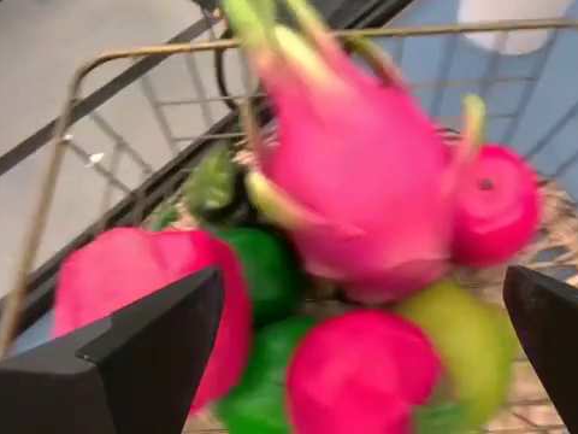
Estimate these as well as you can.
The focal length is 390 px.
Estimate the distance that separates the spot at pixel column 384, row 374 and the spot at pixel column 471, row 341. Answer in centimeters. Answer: 5.7 centimeters
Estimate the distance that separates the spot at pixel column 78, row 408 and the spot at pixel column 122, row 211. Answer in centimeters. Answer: 27.7 centimeters
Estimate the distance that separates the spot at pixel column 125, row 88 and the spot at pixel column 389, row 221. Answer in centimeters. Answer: 162.2 centimeters
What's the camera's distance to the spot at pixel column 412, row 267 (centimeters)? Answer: 16.5 centimeters
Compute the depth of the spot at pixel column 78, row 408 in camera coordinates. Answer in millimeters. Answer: 58 millimeters
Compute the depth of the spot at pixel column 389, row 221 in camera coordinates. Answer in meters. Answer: 0.152 meters
